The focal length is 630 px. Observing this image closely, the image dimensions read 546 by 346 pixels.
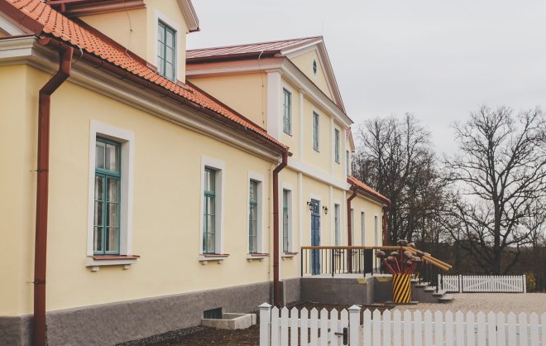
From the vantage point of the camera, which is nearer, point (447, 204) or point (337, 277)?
point (337, 277)

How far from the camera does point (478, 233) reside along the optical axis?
35540 mm

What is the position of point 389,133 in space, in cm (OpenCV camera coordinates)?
(750, -253, 4061)

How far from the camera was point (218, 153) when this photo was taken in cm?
1255

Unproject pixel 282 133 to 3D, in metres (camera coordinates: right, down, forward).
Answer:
(0.25, -1.05, 16.82)

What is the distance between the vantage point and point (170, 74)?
12974 millimetres

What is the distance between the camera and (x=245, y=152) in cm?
1402

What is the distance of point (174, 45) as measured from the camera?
13071mm

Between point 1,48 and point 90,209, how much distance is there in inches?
91.8

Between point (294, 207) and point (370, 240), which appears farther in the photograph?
point (370, 240)

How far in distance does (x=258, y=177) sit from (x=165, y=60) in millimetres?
3599

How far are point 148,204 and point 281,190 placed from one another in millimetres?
6800

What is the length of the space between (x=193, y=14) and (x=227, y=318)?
21.0 ft

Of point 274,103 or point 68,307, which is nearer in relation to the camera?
point 68,307

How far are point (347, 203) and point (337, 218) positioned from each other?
4.40ft

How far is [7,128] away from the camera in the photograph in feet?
24.5

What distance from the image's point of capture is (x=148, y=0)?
1195cm

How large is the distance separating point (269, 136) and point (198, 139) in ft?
14.4

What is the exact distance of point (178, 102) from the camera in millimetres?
10416

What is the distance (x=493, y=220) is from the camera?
35.2 metres

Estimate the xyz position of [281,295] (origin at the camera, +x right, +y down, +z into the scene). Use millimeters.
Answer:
(214, 3031, 15429)

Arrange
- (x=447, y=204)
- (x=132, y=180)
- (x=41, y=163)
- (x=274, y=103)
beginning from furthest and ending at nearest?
(x=447, y=204) → (x=274, y=103) → (x=132, y=180) → (x=41, y=163)

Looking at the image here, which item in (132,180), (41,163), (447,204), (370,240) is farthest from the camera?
(447,204)
